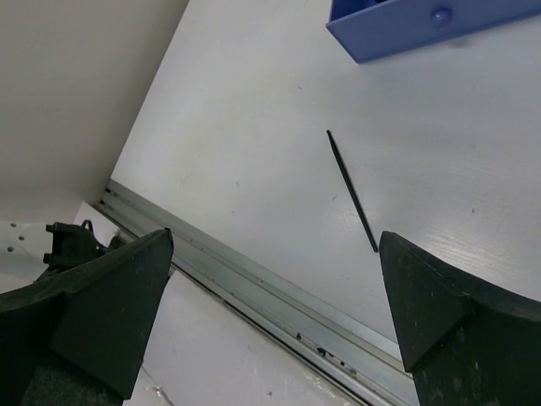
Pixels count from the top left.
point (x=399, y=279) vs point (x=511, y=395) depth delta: 59 millimetres
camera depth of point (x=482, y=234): 305 millimetres
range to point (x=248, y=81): 576 millimetres
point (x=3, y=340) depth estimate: 66 millimetres
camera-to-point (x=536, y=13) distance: 321 millimetres
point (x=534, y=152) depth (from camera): 295 millimetres
